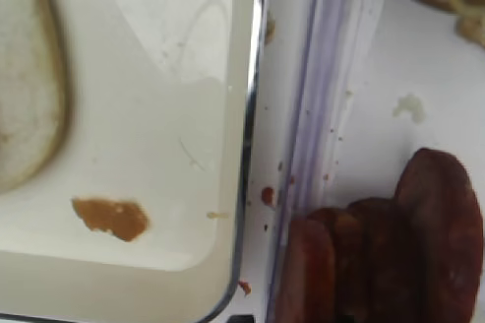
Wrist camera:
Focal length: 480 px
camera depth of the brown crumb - 17 centimetres
